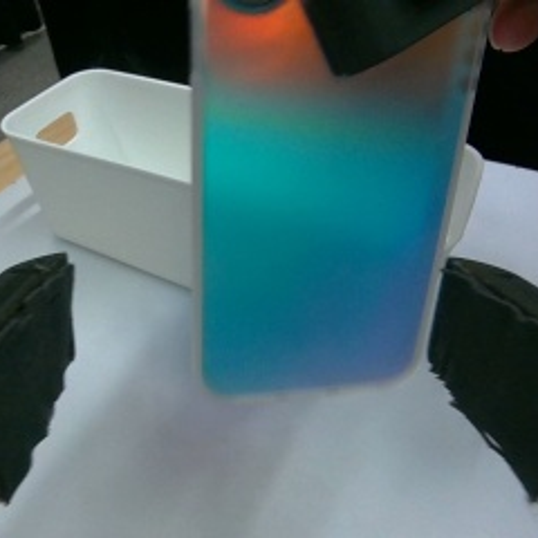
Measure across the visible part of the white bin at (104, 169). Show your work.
True size ≈ 13.4 cm
Edges: (96, 70), (96, 252)
Size in pixels = 252 - 70 = 182 px
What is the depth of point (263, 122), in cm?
12.1
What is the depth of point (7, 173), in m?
0.478
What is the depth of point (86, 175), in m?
0.290
